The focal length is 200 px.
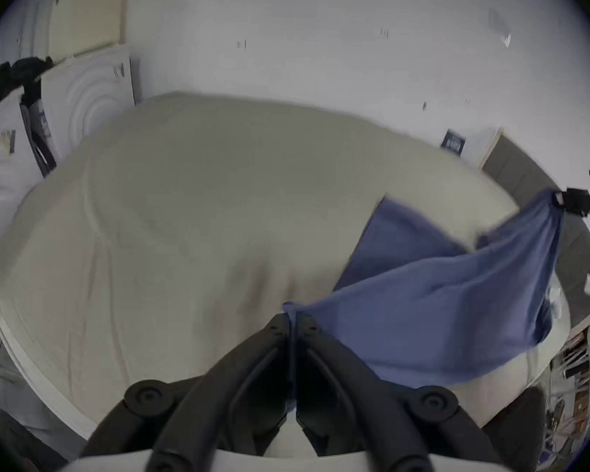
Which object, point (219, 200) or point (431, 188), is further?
point (431, 188)

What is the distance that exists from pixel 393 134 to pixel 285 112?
0.527m

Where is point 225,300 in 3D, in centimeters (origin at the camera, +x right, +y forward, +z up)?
(-8.0, 21.9, -7.4)

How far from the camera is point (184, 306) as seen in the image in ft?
0.667

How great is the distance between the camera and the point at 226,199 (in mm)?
321

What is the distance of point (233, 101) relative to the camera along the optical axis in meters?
0.750

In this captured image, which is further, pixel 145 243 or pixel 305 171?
pixel 305 171

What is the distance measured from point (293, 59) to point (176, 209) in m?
0.898

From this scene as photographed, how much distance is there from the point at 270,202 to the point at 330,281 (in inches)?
6.41

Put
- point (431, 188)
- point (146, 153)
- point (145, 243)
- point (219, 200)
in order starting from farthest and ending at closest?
1. point (431, 188)
2. point (146, 153)
3. point (219, 200)
4. point (145, 243)

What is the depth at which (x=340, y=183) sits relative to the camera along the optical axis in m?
0.407

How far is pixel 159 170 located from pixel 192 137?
159mm

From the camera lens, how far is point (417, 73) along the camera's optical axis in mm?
672

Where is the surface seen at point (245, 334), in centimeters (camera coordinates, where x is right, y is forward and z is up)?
(-5.4, 19.9, -10.7)

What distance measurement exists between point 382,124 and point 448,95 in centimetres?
45.1

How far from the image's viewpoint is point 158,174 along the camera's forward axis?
33.7 centimetres

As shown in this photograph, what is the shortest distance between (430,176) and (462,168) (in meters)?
0.513

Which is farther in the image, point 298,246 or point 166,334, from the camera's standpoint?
point 298,246

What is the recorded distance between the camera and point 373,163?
20.16 inches

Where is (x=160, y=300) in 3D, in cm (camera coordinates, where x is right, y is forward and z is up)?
(-16.0, 20.1, -7.7)

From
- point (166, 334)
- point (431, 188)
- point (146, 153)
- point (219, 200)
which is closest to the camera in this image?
point (166, 334)

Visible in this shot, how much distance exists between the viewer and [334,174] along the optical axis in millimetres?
426

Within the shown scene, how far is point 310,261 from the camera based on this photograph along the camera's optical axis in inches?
10.73
